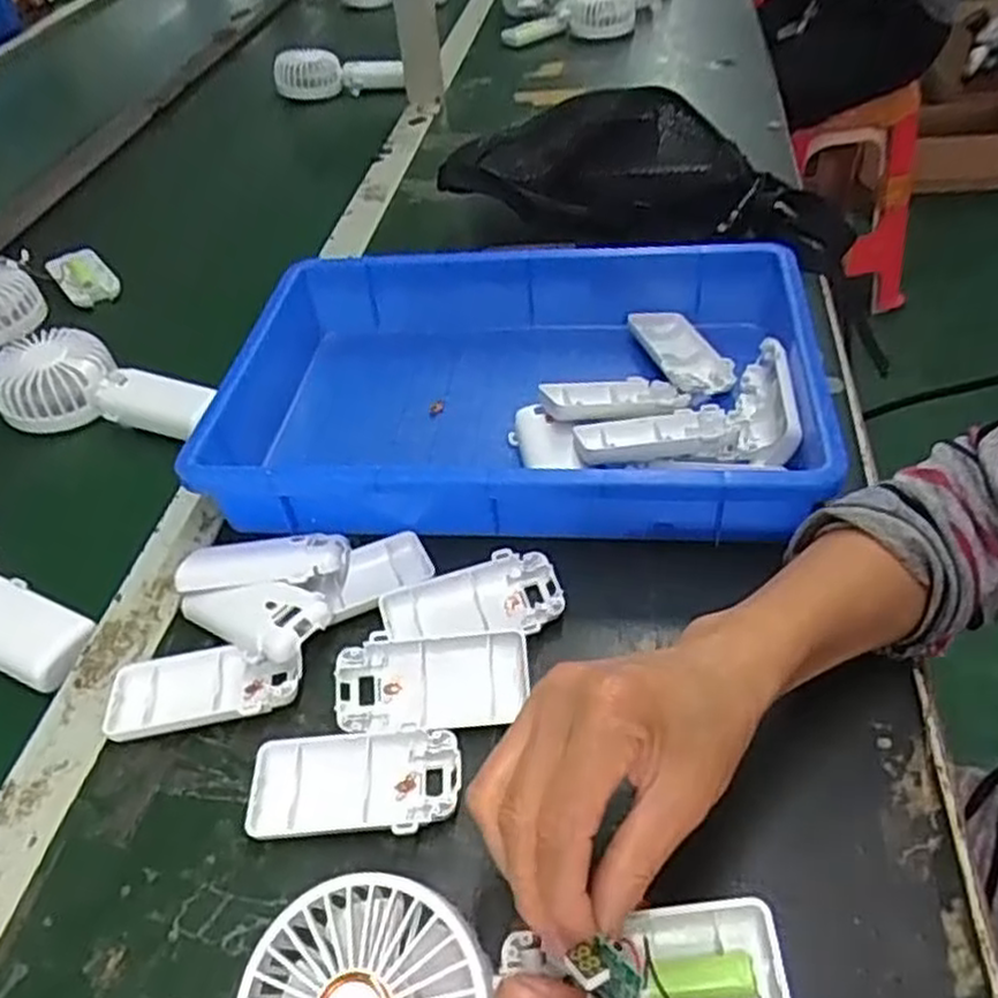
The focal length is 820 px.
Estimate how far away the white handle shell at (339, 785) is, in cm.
37.4
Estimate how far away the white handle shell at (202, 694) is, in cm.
41.4
